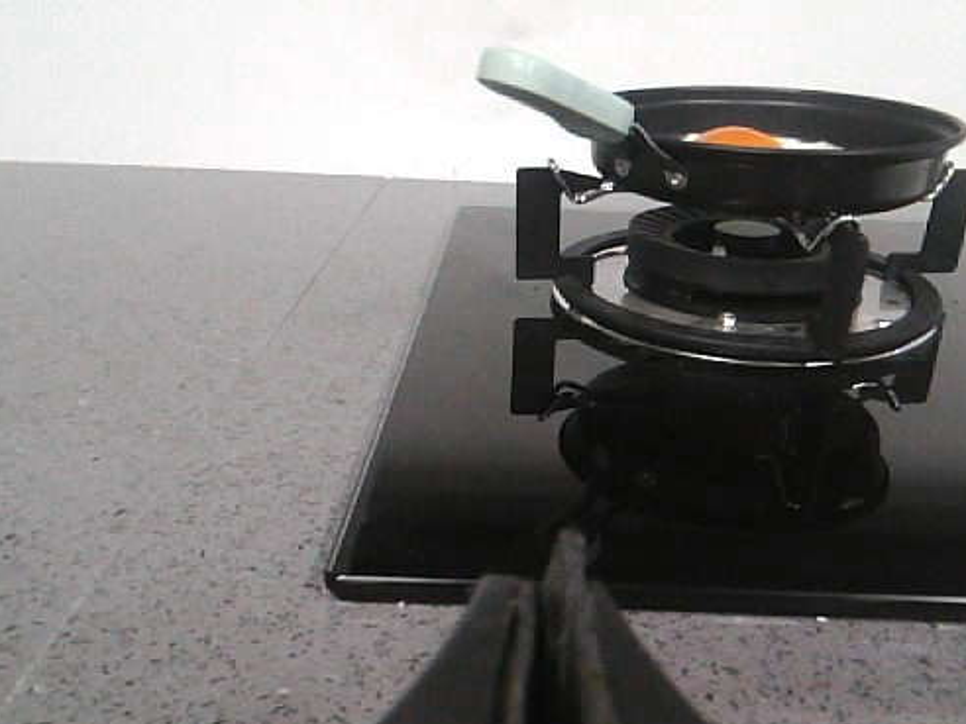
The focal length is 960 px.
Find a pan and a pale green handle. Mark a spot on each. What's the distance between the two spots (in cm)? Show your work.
Pan: at (857, 155), depth ≈ 35.1 cm
Pale green handle: at (586, 108), depth ≈ 32.5 cm
Difference in the image plane ≈ 10.0 cm
Depth difference = 35.1 − 32.5 = 2.6 cm
Total distance = √(difference in the image plane² + depth difference²) = √(10.0² + 2.6²) = 10.3 cm
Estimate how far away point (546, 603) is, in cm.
11.8
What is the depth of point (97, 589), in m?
0.25
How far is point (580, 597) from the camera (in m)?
0.11
